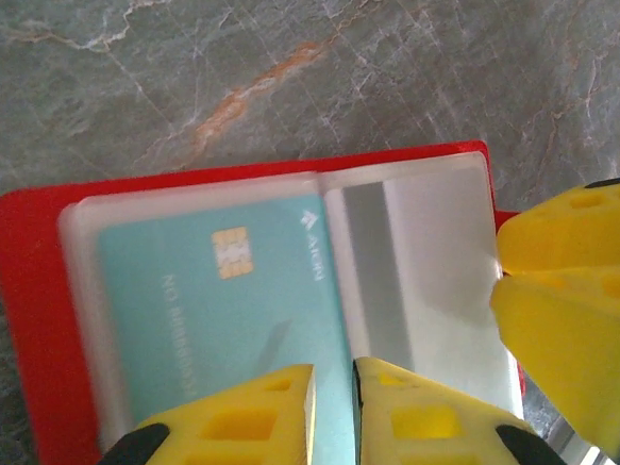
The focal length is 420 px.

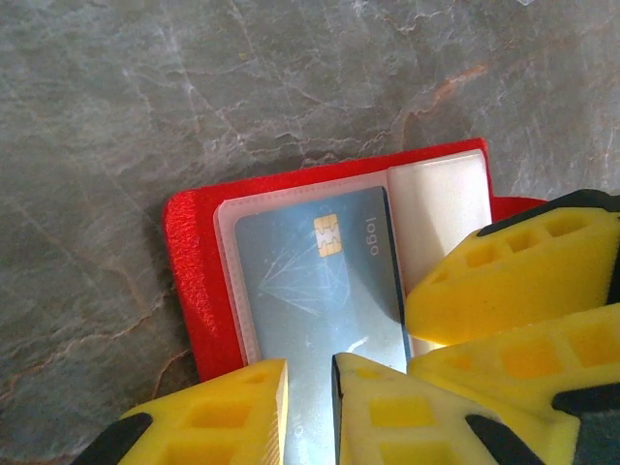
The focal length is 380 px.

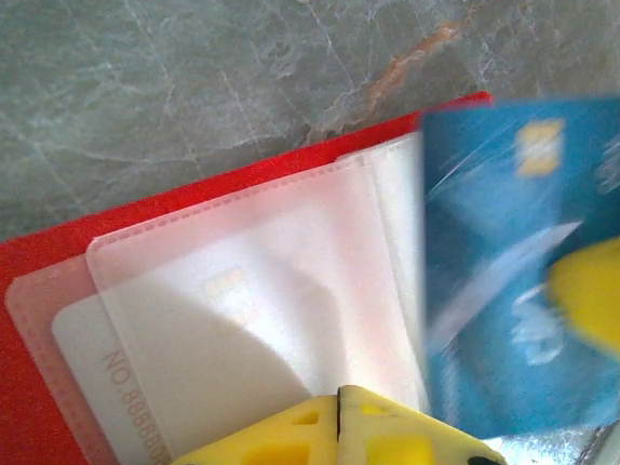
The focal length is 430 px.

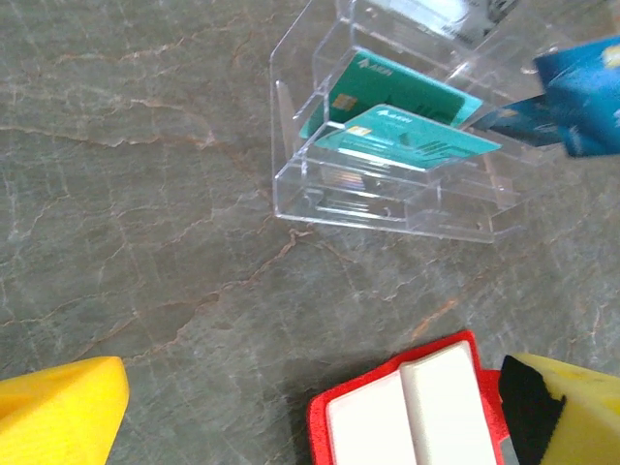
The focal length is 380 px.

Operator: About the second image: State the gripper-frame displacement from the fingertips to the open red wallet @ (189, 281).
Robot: The end effector reaches the open red wallet @ (189, 281) with its fingertips after moving 27mm left, 26mm up and 1mm forward.
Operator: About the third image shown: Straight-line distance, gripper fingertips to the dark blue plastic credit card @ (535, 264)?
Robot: The gap from the gripper tips to the dark blue plastic credit card @ (535, 264) is around 58mm.
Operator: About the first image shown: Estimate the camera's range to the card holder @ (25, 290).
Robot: Measured from the camera, the card holder @ (25, 290) is 79mm away.
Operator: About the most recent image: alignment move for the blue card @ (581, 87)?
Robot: To line the gripper up with the blue card @ (581, 87), it should move 118mm right and 58mm up.
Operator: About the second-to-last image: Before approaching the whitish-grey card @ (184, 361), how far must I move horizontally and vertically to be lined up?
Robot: In its own frame, the gripper should go toward the whitish-grey card @ (184, 361) by 28mm left and 24mm up.
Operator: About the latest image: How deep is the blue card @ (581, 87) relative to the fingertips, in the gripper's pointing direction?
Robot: The approach-axis offset between the TCP and the blue card @ (581, 87) is 109mm.
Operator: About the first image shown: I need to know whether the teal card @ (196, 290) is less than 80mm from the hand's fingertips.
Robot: Yes
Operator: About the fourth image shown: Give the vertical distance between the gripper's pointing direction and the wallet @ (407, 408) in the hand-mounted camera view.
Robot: The up/down move of the end effector in its own frame that lines it up with the wallet @ (407, 408) is 111mm down.
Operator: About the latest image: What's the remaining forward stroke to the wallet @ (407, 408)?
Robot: Only counting the approach direction, the wallet @ (407, 408) is forward of the fingertip plane by 82mm.
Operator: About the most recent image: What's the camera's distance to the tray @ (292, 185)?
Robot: Judging by eye, the tray @ (292, 185) is 217mm from the camera.
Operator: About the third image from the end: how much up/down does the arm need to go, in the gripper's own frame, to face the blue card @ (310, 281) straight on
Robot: Relative to where the jaws point in the wrist view, the blue card @ (310, 281) is 16mm up.
